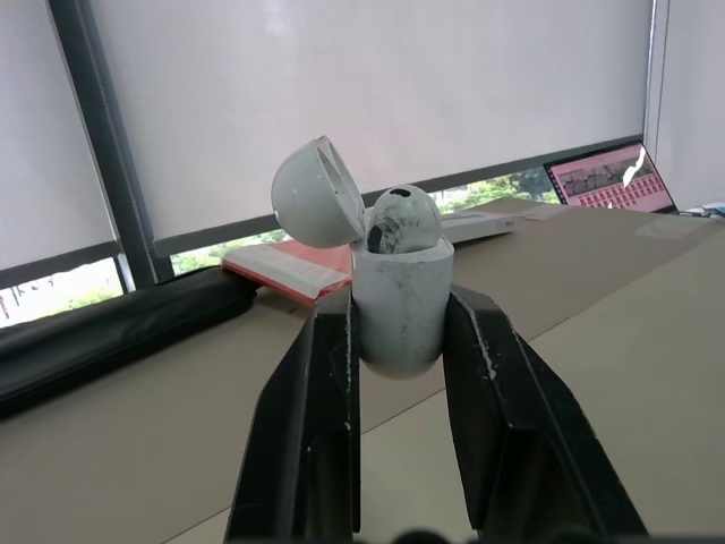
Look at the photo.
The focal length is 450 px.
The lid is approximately 1.7cm in width.
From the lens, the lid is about 7.8cm away.
